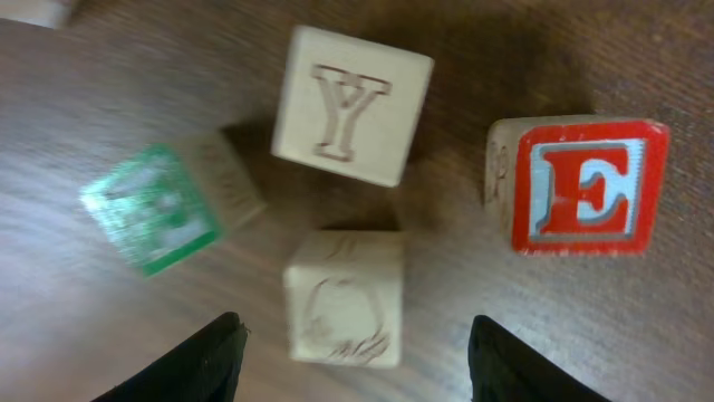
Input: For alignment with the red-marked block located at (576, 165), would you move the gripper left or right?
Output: It's right for the red-marked block located at (576, 165).
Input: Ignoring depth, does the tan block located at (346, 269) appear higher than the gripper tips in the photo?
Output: Yes.
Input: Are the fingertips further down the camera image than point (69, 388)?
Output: No.
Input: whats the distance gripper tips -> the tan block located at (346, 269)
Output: Distance is 1.7 cm.
